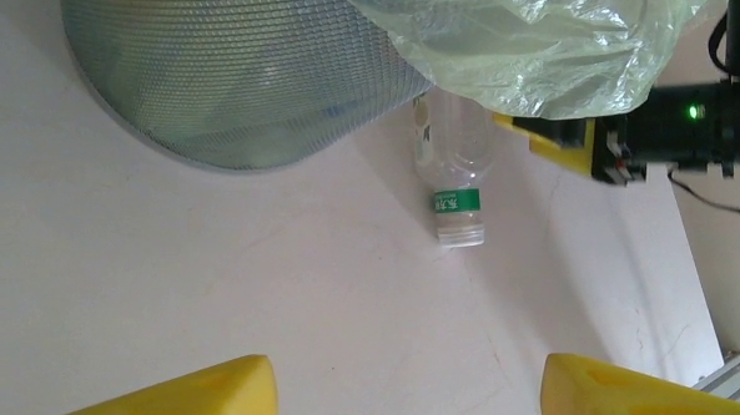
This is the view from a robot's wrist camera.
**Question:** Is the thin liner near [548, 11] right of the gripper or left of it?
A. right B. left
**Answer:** A. right

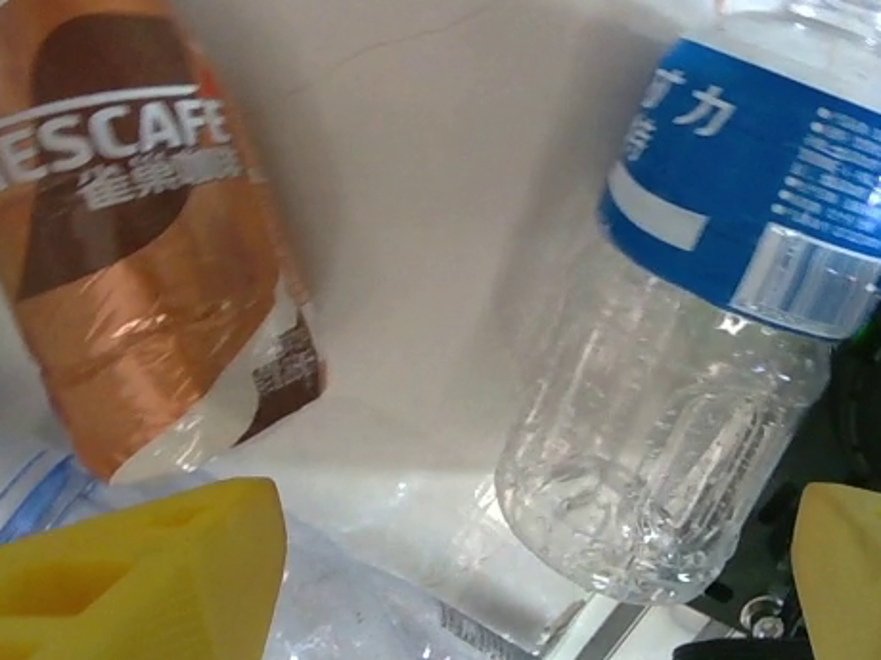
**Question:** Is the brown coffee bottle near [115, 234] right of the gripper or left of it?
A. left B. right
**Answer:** A. left

